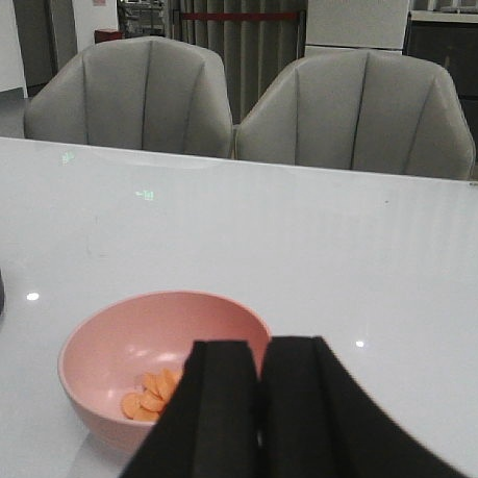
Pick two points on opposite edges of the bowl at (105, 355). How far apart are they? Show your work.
Real size ≈ 13.2 cm
Edge pixels: (75, 408), (238, 303)
Size in the image = √((238 − 75)² + (408 − 303)²) = 194 px
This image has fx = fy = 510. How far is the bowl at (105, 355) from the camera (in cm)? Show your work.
Depth = focal length × real size / size in the image = 510 × 13.2 / 194 = 34.7 cm
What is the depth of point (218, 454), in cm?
7.9
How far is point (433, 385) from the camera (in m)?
0.39
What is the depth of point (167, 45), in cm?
121.9
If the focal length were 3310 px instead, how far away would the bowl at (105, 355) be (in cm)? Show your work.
Depth = focal length × real size / size in the image = 3310 × 13.2 / 194 = 225.2 cm
